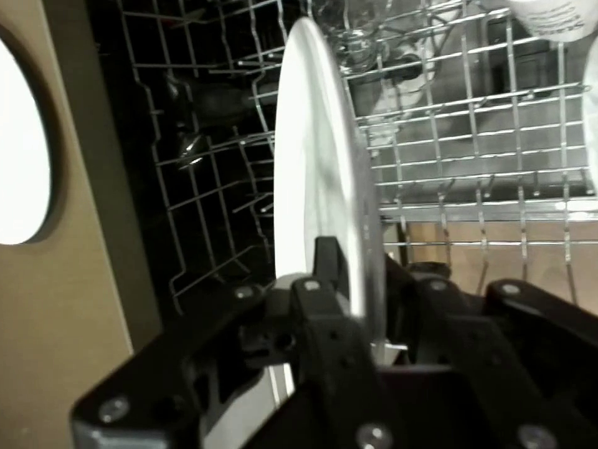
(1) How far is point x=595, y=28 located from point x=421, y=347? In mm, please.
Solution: 429 millimeters
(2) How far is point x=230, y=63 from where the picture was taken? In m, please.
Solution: Point x=230, y=63 sits about 0.617 meters away.
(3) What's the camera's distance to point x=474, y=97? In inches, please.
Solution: 20.2 inches.
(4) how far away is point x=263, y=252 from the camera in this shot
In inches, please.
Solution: It's about 27.1 inches away.
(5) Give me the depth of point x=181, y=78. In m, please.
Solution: It's 0.558 meters away.
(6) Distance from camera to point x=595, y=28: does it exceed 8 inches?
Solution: yes
